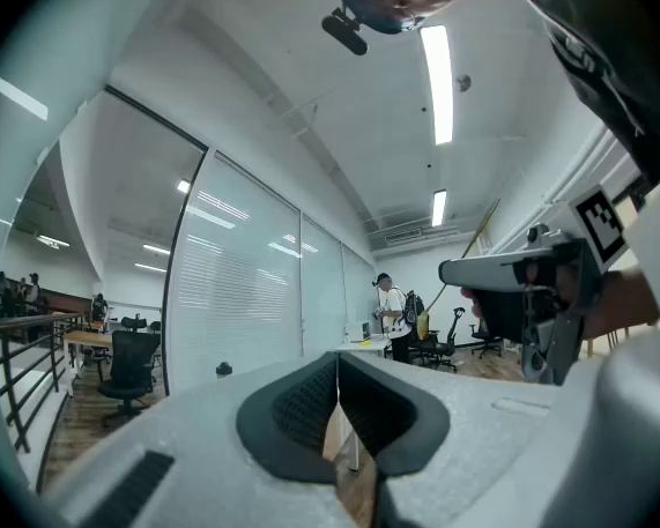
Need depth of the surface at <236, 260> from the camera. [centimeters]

Approx. 114.0 cm.

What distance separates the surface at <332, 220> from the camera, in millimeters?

Approx. 2563 mm.

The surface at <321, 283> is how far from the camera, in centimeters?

Approx. 203.4 cm.

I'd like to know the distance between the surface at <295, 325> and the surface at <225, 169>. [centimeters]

Approx. 141.9 cm.

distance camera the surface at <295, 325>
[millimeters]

Approx. 1531 mm.

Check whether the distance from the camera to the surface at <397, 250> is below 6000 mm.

Yes.

